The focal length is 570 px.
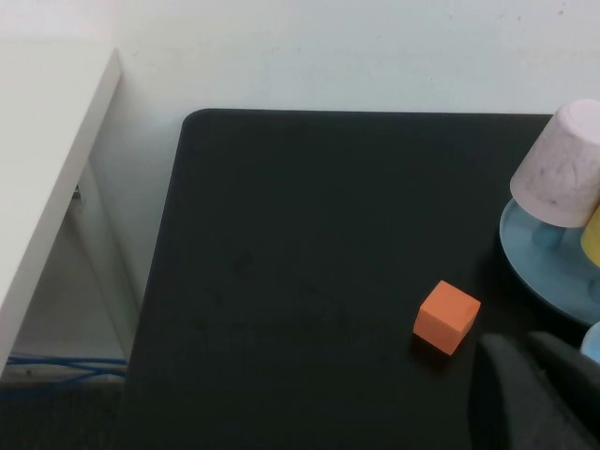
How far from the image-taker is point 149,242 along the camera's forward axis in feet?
3.169

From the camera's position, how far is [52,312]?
3.746ft

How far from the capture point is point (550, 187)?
494 mm

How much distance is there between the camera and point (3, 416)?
1346 millimetres

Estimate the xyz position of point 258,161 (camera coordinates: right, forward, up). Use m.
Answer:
(-0.052, 0.674, 0.083)

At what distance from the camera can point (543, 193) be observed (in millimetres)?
505

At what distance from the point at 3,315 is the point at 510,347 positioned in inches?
15.99

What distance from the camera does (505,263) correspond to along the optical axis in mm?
574

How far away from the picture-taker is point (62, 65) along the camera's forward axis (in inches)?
25.78

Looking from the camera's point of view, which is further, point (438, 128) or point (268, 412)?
point (438, 128)

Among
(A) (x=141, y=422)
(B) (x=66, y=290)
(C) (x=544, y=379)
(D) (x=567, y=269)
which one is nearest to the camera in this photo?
(C) (x=544, y=379)

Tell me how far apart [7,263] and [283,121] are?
390mm

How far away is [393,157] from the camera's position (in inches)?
27.03

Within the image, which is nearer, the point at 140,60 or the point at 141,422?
the point at 141,422

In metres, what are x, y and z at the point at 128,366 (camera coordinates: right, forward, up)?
(-0.145, 0.481, -0.113)

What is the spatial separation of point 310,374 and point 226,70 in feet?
1.354

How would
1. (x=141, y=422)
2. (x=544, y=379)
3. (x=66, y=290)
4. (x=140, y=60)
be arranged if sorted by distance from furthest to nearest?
(x=66, y=290) > (x=140, y=60) > (x=141, y=422) > (x=544, y=379)

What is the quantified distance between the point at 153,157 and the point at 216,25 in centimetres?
23.4

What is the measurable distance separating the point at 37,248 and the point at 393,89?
0.467m

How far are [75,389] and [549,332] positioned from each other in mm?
1207

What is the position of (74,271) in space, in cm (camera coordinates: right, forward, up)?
(-40.9, 103.0, -7.2)

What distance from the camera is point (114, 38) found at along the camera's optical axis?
687 mm

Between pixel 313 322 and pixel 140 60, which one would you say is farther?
pixel 140 60
